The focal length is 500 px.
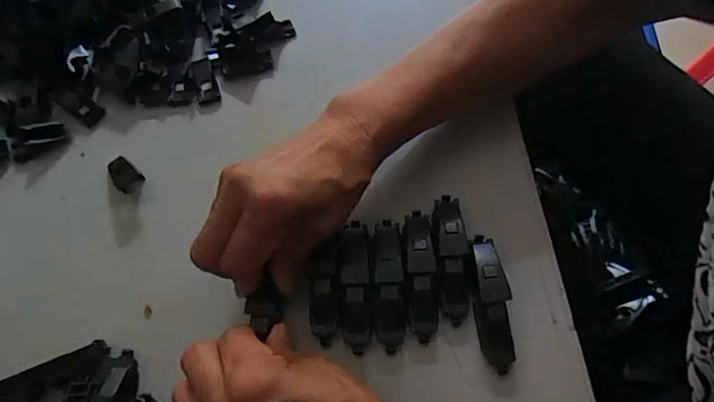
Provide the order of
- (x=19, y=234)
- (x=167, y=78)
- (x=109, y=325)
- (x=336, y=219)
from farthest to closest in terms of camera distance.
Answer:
1. (x=167, y=78)
2. (x=19, y=234)
3. (x=109, y=325)
4. (x=336, y=219)

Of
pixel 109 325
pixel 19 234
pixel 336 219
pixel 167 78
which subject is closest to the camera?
pixel 336 219

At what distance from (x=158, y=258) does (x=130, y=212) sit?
0.044 metres

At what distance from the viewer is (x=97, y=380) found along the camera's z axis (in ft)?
0.974

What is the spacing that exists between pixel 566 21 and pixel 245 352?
0.880 ft

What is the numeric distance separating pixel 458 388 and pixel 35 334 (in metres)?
0.268

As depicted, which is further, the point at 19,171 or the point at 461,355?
the point at 19,171

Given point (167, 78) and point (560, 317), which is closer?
point (560, 317)

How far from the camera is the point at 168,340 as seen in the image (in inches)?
12.41

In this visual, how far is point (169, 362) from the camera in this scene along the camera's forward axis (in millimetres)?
309

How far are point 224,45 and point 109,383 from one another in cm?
25.6

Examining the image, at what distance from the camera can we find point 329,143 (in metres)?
0.290

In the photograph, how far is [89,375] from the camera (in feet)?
0.978

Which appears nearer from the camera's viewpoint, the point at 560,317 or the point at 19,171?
the point at 560,317

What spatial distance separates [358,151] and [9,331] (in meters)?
0.254

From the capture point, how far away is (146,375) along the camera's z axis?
306mm

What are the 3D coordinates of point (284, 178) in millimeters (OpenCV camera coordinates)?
(-38, -12, 263)

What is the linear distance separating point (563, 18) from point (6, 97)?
16.39 inches

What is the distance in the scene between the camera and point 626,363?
0.554 m

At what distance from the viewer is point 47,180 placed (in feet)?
1.221

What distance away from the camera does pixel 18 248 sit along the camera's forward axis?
34.9 centimetres

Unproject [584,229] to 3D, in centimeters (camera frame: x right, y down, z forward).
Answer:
(30.2, 3.8, 66.2)

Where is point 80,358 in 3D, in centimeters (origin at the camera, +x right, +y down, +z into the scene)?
(-16.8, 9.5, 30.3)
